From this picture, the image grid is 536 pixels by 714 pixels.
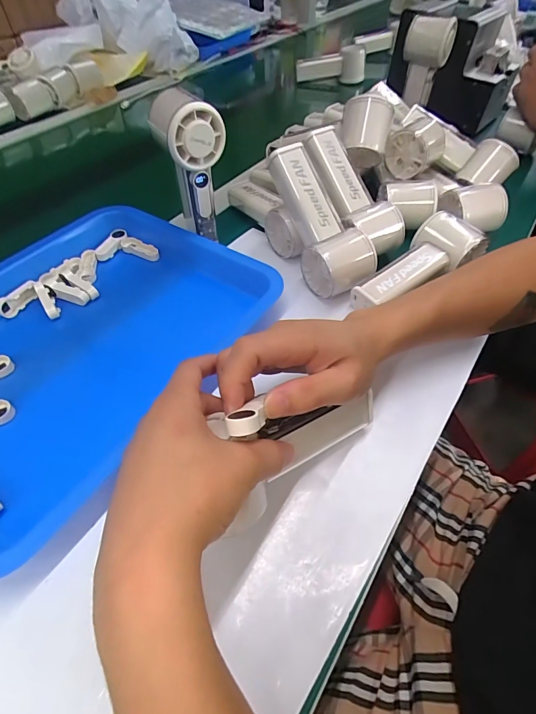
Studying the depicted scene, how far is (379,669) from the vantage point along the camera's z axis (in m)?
0.37

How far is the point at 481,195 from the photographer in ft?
1.43

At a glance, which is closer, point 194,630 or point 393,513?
point 194,630

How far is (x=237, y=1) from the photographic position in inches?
39.40

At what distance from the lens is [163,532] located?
143 mm

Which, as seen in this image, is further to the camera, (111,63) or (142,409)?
(111,63)

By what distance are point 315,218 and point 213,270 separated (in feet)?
0.39

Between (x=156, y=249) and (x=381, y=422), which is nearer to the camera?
(x=381, y=422)

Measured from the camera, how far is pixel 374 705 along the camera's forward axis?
346mm

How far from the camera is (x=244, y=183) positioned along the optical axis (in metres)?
0.49

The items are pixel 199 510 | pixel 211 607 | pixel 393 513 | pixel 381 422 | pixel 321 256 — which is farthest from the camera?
pixel 321 256

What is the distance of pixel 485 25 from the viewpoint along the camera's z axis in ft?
1.96

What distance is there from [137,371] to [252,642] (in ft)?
0.82

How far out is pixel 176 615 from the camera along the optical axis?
0.13m

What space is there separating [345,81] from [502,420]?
990mm

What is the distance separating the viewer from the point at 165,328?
404mm

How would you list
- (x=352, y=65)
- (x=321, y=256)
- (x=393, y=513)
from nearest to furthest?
(x=393, y=513) < (x=321, y=256) < (x=352, y=65)

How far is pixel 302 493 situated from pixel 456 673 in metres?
0.23

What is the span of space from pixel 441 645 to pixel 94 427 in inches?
14.64

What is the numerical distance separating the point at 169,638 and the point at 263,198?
44.2 centimetres

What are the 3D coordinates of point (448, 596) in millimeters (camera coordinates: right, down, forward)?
(173, 229, 360)

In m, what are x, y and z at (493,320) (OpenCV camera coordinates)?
(0.190, -0.031, 0.317)

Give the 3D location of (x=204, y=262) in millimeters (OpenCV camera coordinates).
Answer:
(-69, -102, 407)
